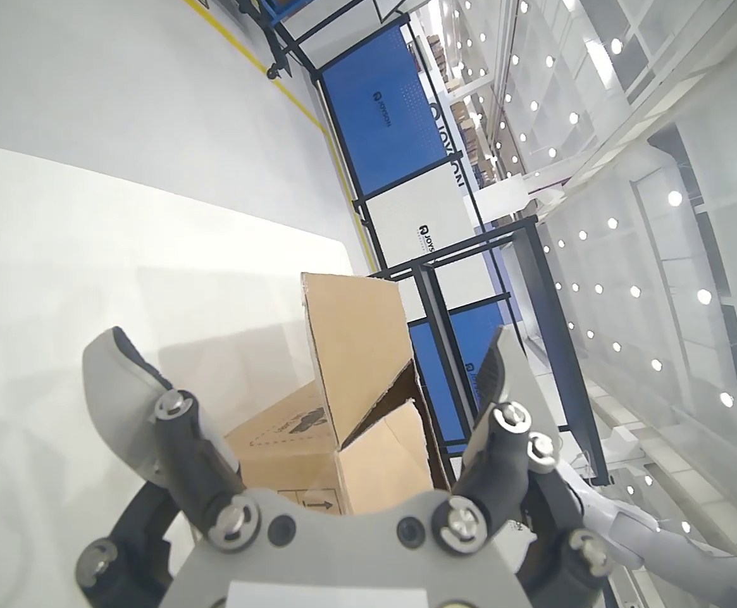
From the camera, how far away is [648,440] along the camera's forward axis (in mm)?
4514

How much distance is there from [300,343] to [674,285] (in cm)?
573.8

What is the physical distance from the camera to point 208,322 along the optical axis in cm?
31.8

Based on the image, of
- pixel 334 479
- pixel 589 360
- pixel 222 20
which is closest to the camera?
pixel 334 479

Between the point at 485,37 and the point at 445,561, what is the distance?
566.5 centimetres

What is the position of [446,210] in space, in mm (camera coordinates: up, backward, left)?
(893, -2991, -746)

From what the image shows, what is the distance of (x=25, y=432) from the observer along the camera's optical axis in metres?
0.156

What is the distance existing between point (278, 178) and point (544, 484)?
83.16 inches

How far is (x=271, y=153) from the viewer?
1910 millimetres

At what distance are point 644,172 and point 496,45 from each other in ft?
9.164

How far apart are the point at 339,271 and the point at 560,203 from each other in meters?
5.970

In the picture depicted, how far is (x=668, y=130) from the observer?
3876 mm

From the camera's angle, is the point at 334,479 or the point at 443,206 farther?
the point at 443,206

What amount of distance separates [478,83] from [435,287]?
4641mm

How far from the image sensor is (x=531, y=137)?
5145 millimetres

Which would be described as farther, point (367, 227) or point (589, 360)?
point (589, 360)

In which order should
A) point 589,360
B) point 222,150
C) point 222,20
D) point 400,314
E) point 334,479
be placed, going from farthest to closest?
point 589,360, point 222,20, point 222,150, point 400,314, point 334,479

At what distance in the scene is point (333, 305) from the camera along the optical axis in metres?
0.236

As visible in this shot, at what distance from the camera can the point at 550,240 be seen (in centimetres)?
598.2

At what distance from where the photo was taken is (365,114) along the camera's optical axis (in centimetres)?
307.6

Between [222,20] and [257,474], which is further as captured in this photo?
[222,20]

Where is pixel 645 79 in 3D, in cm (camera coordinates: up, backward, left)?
(284.3, -375.5, -351.2)

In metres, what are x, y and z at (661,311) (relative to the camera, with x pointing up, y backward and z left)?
(-0.104, -4.407, -4.253)
